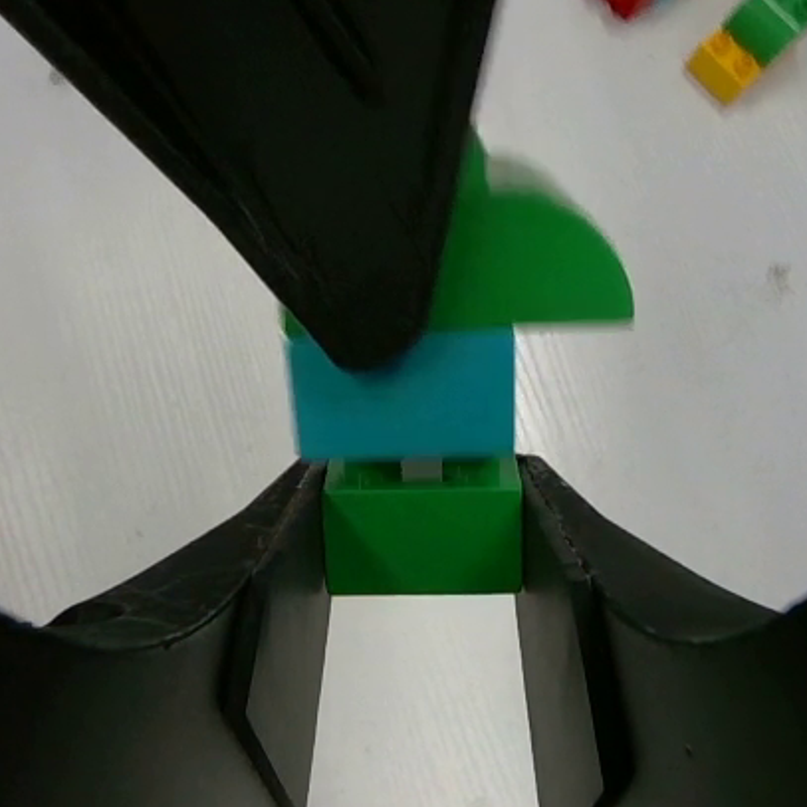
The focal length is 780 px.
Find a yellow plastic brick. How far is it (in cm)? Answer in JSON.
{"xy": [726, 70], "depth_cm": 38.8}
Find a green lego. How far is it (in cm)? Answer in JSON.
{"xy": [399, 536], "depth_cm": 12.1}
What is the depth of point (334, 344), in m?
0.102
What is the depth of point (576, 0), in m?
0.408
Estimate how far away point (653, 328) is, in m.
0.363
